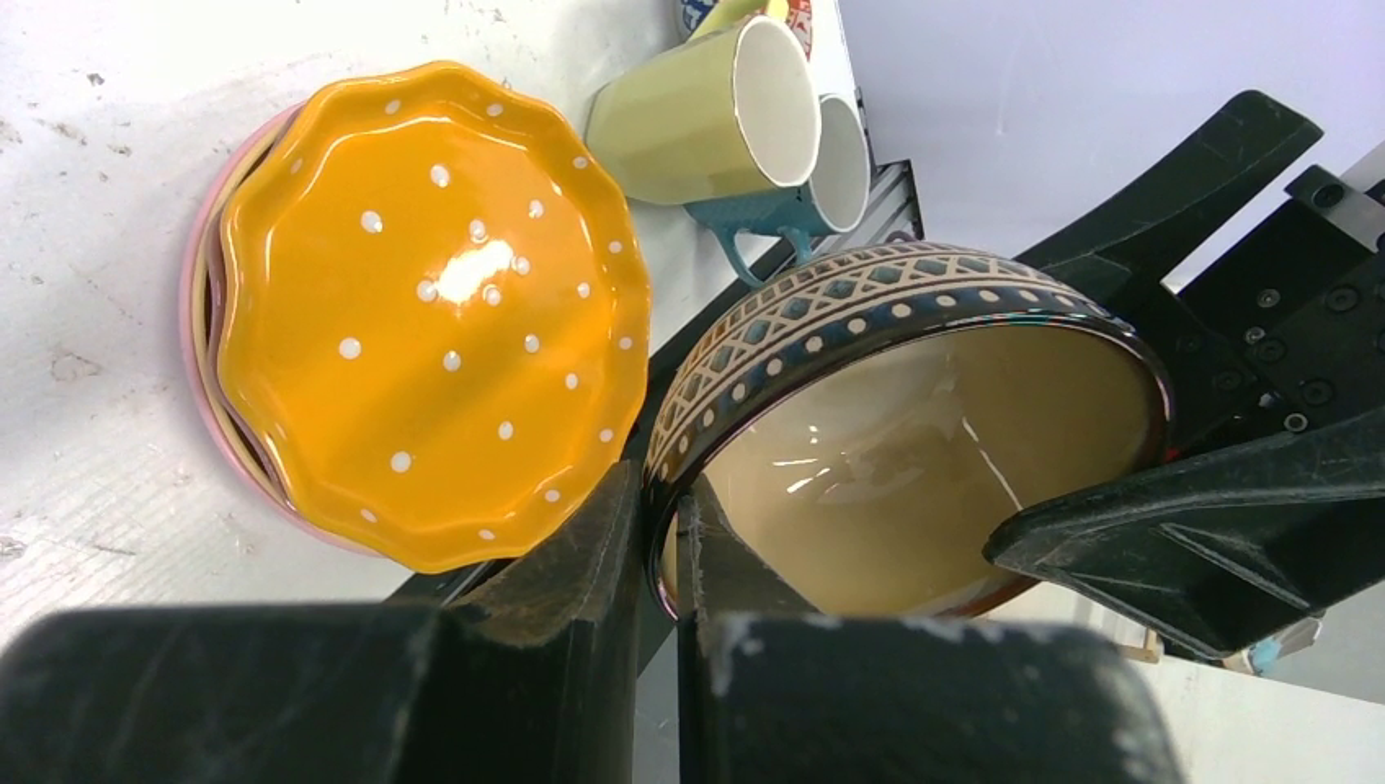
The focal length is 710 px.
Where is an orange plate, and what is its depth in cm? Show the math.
Pixel: (430, 360)
Edge pixels: (425, 571), (443, 63)
Apparent size = √((443 - 425)² + (571 - 63)²) = 508 px
True size ≈ 19.0 cm
Distance from the camera = focal length · true size / apparent size = 710 · 19.0 / 508 = 26.6 cm
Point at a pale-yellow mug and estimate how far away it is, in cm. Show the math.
Pixel: (704, 126)
Edge pixels: (682, 45), (721, 196)
Apparent size = √((721 - 682)² + (196 - 45)²) = 156 px
True size ≈ 7.6 cm
Distance from the camera = focal length · true size / apparent size = 710 · 7.6 / 156 = 34.6 cm
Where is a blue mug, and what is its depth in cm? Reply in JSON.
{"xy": [810, 211], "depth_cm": 40.6}
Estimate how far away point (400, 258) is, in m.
0.27
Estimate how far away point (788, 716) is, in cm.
3.1
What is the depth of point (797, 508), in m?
0.18
